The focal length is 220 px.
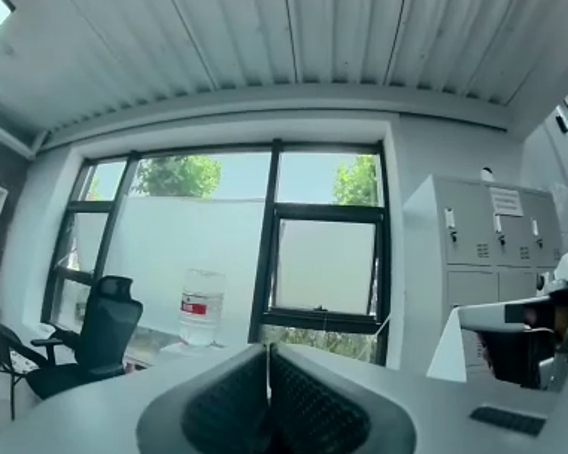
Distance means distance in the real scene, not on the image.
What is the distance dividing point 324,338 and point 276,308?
466 millimetres

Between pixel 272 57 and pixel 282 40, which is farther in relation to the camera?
pixel 272 57

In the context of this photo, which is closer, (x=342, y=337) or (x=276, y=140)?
(x=342, y=337)

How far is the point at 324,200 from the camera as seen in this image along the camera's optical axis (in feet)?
6.881

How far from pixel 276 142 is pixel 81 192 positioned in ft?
9.644

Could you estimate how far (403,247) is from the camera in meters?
1.487

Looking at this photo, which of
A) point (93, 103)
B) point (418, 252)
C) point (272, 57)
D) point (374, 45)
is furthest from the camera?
point (93, 103)

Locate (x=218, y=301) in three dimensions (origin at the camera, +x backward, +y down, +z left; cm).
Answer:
(-128.0, 45.1, 39.4)

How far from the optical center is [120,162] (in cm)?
264.3

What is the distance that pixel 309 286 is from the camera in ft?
6.243

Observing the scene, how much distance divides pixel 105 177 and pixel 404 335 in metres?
3.846

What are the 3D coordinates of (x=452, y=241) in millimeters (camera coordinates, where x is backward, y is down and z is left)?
(-1016, 69, -864)

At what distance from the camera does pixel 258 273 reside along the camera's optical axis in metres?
1.793

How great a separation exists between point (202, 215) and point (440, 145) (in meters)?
2.329

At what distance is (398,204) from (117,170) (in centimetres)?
337.2

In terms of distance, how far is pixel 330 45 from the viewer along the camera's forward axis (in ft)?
5.065

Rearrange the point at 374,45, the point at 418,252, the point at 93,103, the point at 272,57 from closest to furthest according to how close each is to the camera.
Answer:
1. the point at 418,252
2. the point at 374,45
3. the point at 272,57
4. the point at 93,103

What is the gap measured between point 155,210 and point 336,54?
233.3cm

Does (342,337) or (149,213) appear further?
(149,213)

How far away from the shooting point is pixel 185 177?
2356mm

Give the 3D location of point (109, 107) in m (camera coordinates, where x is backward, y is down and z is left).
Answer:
(-2.146, -1.501, 2.111)

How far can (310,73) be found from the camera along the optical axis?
1.838m

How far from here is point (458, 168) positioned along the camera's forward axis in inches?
65.50
